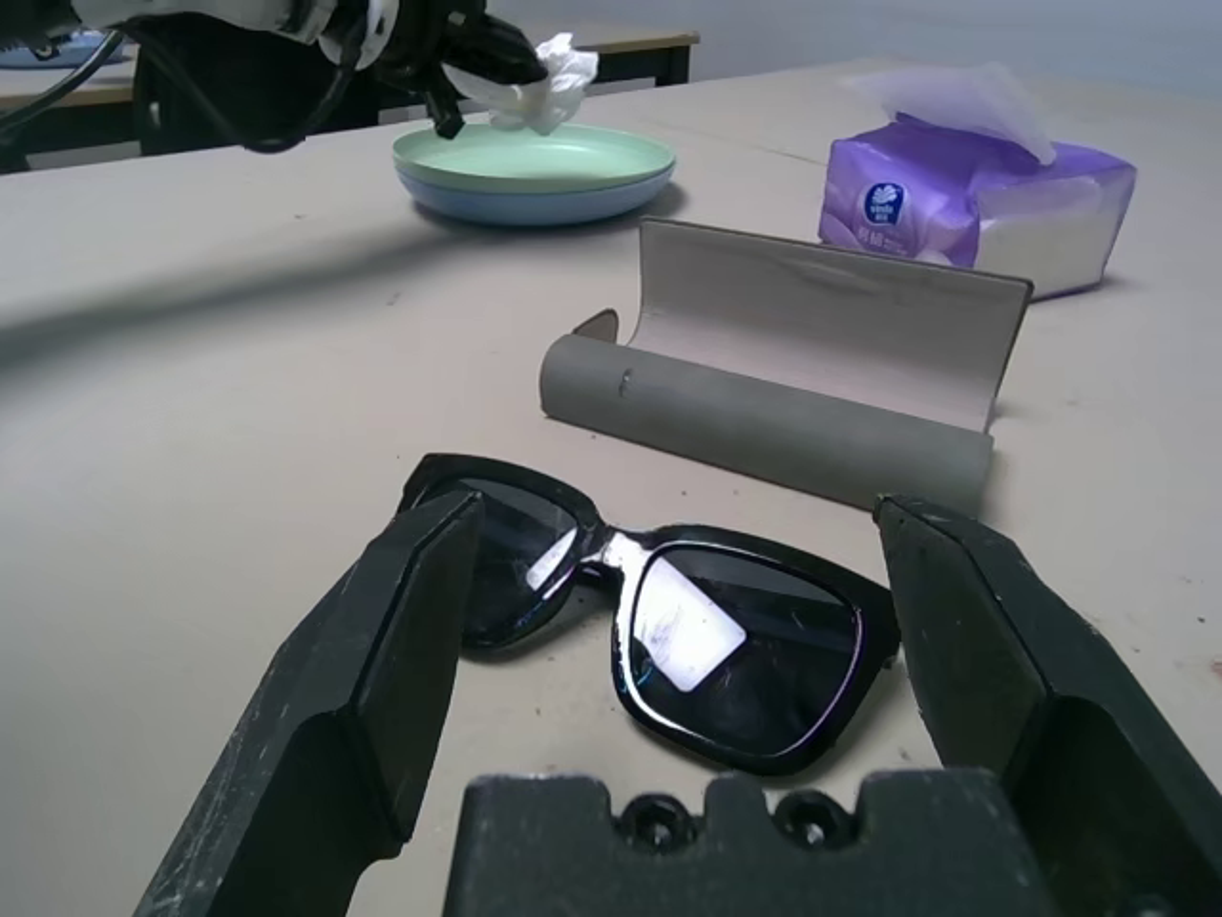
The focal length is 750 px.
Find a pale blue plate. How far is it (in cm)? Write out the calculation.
Position in the image: (562, 209)
Endpoints: (413, 198), (656, 195)
Size in the image = sqrt((656 - 413)**2 + (198 - 195)**2) = 243 px
True size ~ 15.2 cm
Distance from the camera = focal length * true size / size in the image = 750 * 15.2 / 243 = 46.9 cm
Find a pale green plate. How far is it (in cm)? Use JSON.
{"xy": [579, 157], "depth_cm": 55.6}
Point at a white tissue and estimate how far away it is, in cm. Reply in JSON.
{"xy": [541, 106], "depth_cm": 42.4}
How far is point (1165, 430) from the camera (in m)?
0.275
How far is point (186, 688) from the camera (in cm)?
17.3
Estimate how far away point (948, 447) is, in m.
0.219
